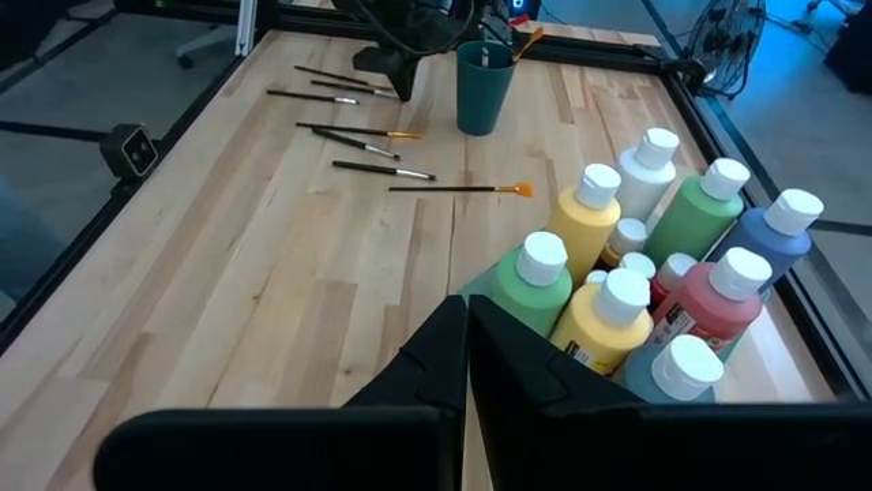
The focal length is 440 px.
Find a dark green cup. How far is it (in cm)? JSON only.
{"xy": [483, 82], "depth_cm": 56.3}
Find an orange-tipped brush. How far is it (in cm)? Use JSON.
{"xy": [522, 188], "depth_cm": 55.7}
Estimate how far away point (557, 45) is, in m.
0.818
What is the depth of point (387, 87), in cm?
69.6
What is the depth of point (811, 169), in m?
2.162
